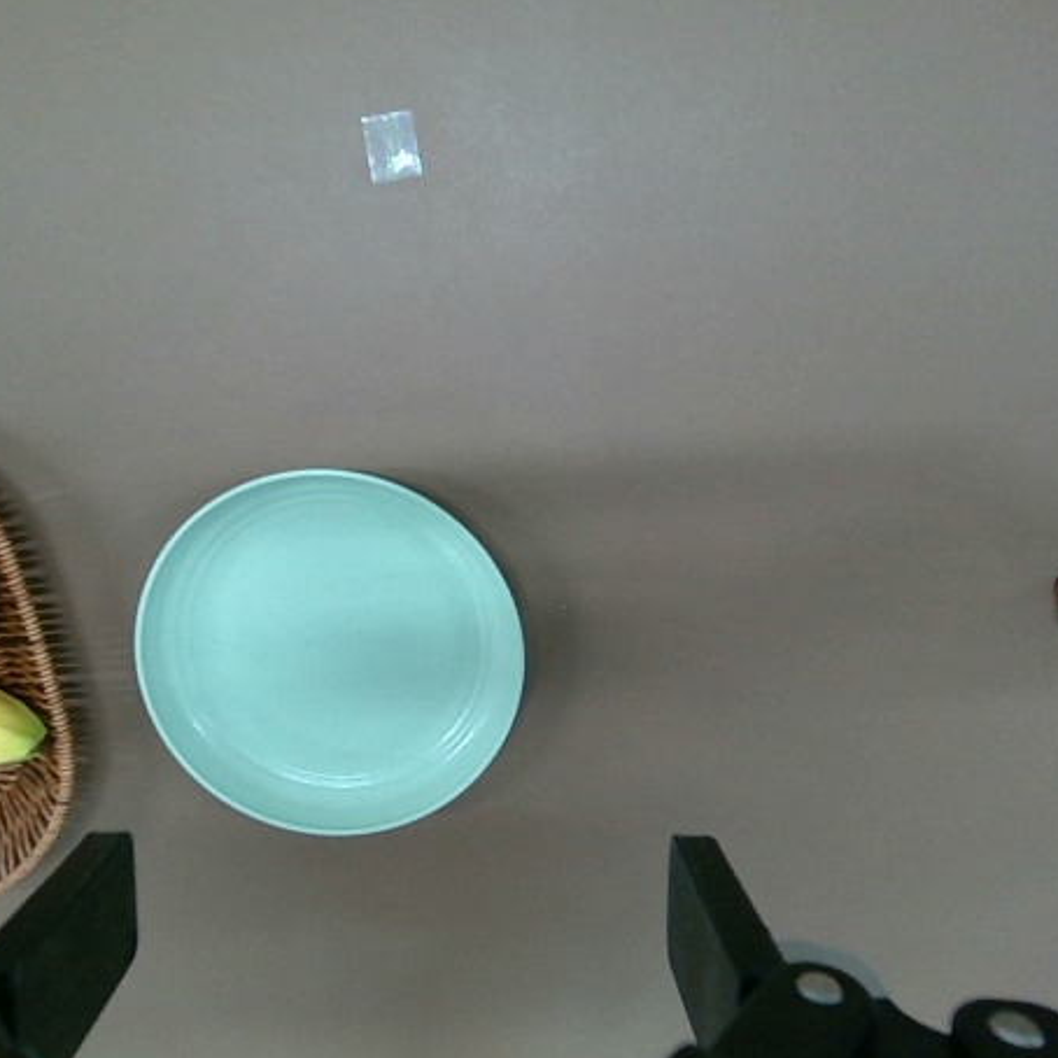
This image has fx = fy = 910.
The plate at (327,651) sits 48.0cm from the camera.
Side to side, the width of the plate at (327,651) is about 19.9cm.
The camera's distance to the small pale scrap at (392,150) comes out to 42.6cm.
